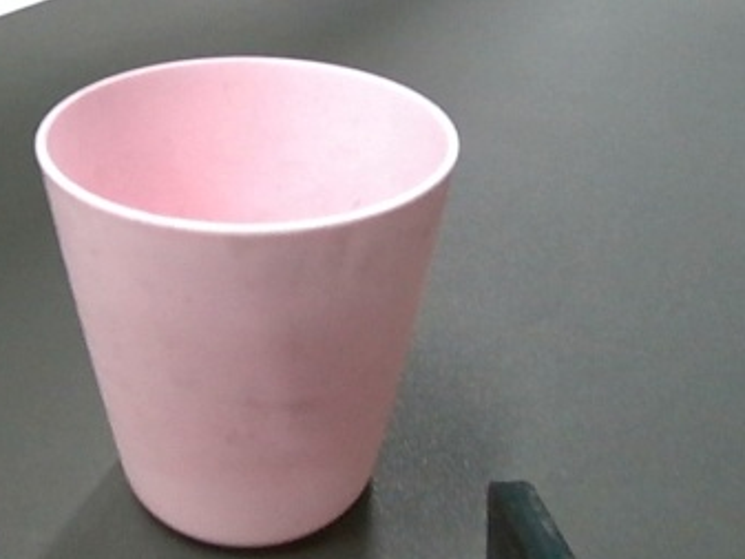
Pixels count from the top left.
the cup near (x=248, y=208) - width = 64 mm.
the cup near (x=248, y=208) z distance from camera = 194 mm.
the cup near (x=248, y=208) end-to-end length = 98 mm.
